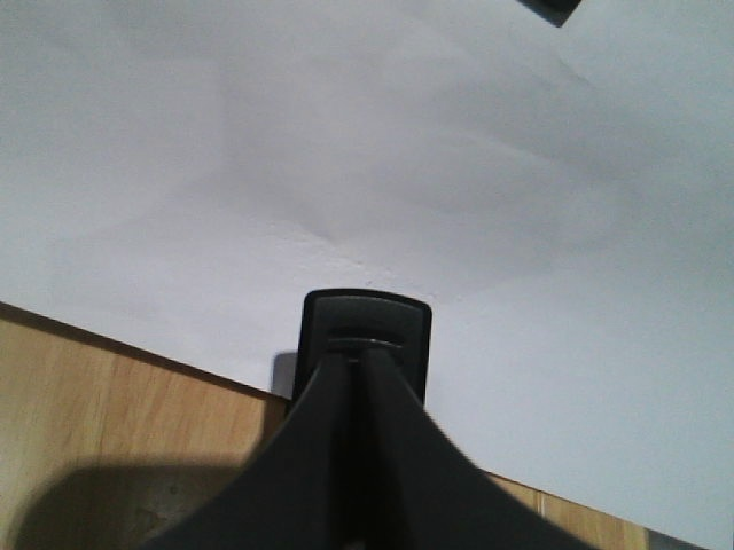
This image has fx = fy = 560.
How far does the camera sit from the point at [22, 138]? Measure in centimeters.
22.3
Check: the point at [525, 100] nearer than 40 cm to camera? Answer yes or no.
Yes
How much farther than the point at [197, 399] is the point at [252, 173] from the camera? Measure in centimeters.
4.1
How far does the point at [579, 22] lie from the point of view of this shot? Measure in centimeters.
30.2
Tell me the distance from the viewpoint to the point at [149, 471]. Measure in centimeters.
19.7
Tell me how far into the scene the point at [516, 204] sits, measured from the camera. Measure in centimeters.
25.8
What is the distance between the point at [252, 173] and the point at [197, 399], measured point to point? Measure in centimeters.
9.8
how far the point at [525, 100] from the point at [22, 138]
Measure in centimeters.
22.6
